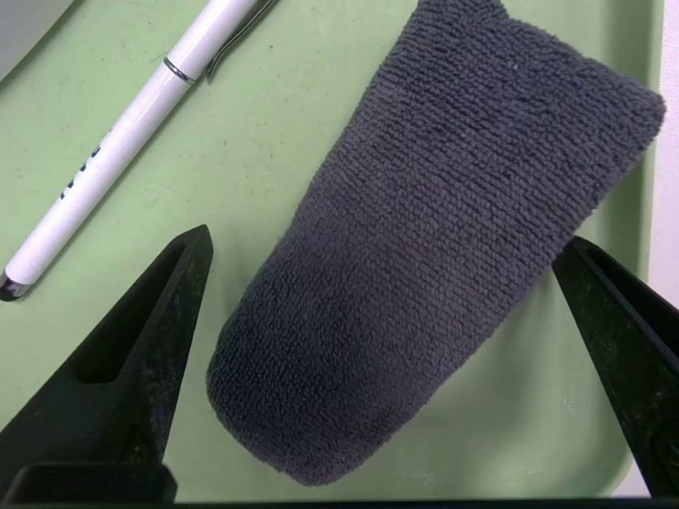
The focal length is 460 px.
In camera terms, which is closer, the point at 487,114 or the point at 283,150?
the point at 487,114

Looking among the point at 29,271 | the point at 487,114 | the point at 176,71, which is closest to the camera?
the point at 487,114

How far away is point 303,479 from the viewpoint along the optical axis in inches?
4.45

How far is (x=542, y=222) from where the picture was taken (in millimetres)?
88

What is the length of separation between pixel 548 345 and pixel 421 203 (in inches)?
3.15

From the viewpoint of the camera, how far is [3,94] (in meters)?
0.136

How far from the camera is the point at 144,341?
0.083 meters

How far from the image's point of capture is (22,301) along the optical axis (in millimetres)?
153

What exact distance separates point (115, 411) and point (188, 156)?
0.277ft

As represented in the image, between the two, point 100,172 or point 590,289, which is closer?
point 590,289

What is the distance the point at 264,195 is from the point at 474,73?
0.233 ft

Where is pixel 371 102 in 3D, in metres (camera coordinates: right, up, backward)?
(0.007, 0.032, -0.097)

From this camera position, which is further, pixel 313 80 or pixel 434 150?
pixel 313 80

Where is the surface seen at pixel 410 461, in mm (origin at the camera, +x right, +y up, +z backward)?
(25, -71, -156)

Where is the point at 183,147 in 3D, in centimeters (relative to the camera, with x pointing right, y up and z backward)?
(-4.6, 3.1, -13.5)

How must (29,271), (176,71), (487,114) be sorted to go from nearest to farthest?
(487,114), (176,71), (29,271)

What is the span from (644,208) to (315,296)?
0.097 m

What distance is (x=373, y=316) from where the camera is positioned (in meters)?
0.096

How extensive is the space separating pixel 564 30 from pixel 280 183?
0.087m

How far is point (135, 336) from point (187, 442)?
9.1 cm

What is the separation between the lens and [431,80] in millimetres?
90

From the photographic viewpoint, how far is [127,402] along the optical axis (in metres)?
0.074

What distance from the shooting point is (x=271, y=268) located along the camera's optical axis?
0.354 ft
